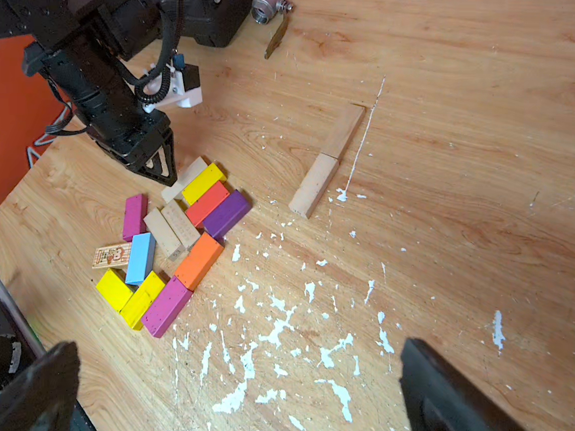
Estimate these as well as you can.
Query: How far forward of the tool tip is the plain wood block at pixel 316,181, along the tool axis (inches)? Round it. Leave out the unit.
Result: 11
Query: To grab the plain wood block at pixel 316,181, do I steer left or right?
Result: right
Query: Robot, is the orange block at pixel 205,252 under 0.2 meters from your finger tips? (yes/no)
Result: no
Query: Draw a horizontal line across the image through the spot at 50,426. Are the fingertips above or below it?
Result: above
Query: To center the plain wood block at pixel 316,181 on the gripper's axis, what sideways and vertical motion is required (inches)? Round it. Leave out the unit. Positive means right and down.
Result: 3, 4
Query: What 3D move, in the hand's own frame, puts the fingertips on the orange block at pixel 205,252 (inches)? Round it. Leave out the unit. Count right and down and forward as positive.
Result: -2, 7, 10
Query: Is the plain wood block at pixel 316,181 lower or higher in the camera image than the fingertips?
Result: higher
